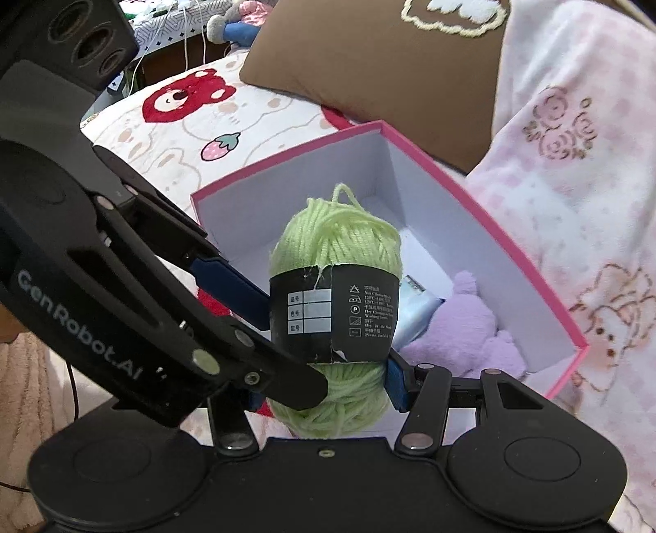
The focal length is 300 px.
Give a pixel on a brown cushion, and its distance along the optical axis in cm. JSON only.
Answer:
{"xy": [369, 69], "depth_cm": 36.1}

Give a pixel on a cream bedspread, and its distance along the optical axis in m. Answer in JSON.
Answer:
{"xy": [176, 135], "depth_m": 0.471}

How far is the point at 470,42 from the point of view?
24.0cm

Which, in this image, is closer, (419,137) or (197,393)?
(197,393)

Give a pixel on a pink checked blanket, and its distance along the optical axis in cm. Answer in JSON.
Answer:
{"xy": [574, 172], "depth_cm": 18.6}

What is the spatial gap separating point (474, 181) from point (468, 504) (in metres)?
0.301

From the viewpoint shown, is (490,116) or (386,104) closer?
(490,116)

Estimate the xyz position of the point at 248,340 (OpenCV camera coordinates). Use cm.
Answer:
(-2.4, 1.8, 9.2)

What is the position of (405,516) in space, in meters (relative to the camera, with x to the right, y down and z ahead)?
(0.012, 0.037, 0.037)

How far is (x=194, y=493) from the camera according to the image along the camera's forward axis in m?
0.041

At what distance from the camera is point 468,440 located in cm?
5.3

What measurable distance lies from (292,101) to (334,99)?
0.338ft

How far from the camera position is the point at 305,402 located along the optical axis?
11.2 centimetres

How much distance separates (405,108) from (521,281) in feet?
0.928

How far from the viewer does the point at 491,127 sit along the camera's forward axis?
0.903 ft

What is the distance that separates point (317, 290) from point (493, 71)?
323 millimetres

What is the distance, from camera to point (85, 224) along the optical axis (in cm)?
6.1

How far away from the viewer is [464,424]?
22.9 centimetres

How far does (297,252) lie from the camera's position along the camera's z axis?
134 millimetres

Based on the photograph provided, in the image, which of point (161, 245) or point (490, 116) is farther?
point (490, 116)
